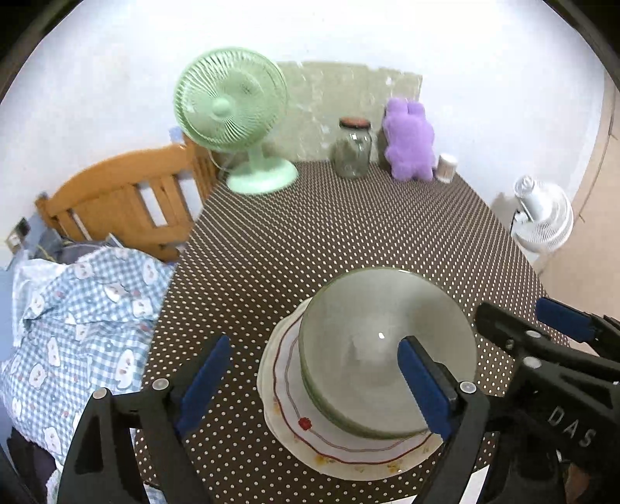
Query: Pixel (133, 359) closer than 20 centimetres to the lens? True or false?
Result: false
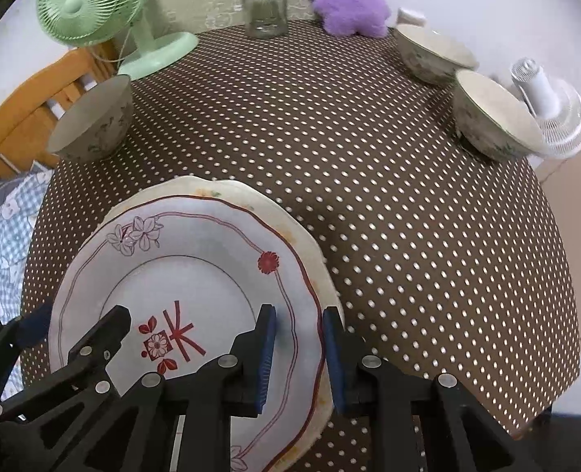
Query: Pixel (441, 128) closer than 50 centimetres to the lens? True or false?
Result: true
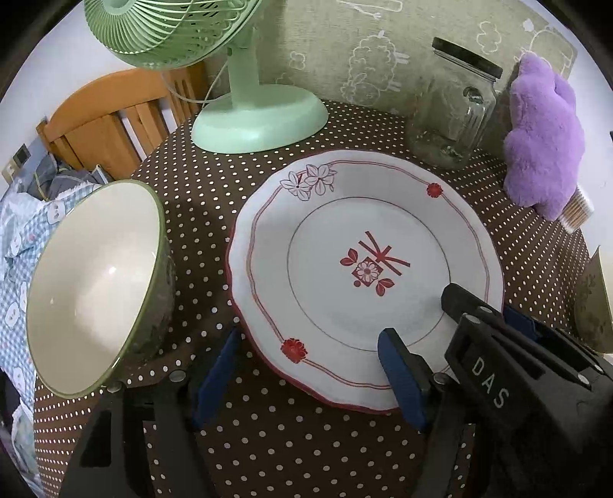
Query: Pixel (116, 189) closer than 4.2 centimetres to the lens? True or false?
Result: false
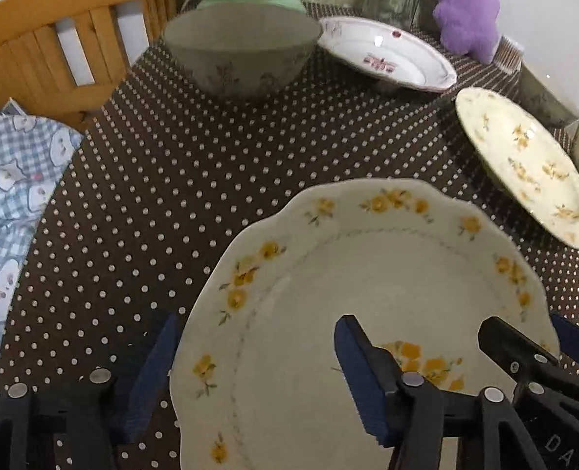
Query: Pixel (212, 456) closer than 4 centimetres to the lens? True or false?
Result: false
